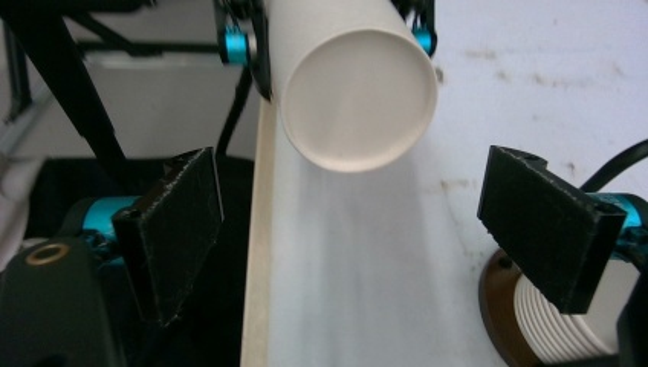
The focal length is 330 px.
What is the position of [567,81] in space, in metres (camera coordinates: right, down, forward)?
(0.264, -0.109, 0.356)

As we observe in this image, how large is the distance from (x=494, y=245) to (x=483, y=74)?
0.21 metres

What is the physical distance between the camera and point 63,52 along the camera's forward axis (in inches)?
16.03

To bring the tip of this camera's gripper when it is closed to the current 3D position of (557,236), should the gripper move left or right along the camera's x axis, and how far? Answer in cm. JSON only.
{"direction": "right", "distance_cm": 4.5}

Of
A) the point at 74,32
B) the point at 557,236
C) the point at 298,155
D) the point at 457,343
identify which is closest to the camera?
the point at 557,236

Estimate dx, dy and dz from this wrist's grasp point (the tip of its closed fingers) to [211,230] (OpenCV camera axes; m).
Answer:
(-0.041, 0.007, -0.016)

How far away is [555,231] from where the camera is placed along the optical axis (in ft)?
0.25

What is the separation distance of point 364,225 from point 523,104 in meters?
0.22

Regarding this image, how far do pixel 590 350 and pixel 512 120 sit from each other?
0.23m

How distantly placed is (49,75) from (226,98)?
2.855 feet

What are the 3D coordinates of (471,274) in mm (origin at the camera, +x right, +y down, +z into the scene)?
(102, 63, 229)

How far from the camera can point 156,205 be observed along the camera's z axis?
2.82 inches

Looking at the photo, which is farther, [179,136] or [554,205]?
[179,136]

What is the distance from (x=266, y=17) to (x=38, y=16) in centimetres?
36.8

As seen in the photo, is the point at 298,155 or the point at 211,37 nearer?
the point at 298,155

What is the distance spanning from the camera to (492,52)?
38.6cm

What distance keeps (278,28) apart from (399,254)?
167mm

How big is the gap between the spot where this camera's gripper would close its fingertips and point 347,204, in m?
0.15

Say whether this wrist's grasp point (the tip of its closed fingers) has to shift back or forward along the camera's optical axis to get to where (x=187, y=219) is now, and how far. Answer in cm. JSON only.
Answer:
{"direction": "back", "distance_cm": 2.9}

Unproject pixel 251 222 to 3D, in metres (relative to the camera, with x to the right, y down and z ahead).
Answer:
(-0.055, 0.030, 0.254)

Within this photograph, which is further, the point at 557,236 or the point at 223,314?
the point at 223,314

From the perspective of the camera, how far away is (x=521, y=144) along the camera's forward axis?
301 millimetres

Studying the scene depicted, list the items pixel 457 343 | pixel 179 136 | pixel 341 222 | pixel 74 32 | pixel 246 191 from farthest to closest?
1. pixel 74 32
2. pixel 179 136
3. pixel 246 191
4. pixel 341 222
5. pixel 457 343

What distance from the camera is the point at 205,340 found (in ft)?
1.07

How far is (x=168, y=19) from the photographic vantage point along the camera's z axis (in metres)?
1.63

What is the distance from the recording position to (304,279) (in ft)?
0.74

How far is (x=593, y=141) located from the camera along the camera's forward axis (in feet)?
1.00
